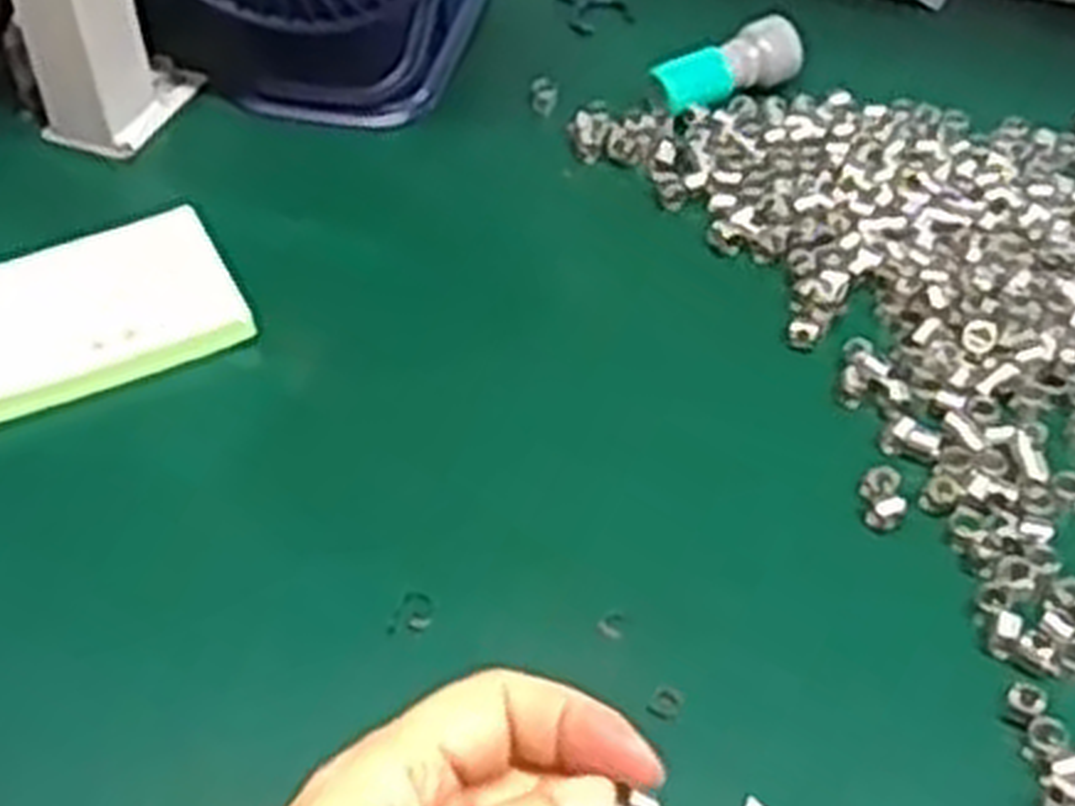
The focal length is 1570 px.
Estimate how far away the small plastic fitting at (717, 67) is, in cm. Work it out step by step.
Edges: (660, 105), (802, 39)
Real span ≈ 6.0 cm
Span in pixels = √((802 - 660)² + (105 - 39)²) = 157 px
Depth = focal length · real span / span in pixels = 1570 · 6.0 / 157 = 60.0 cm
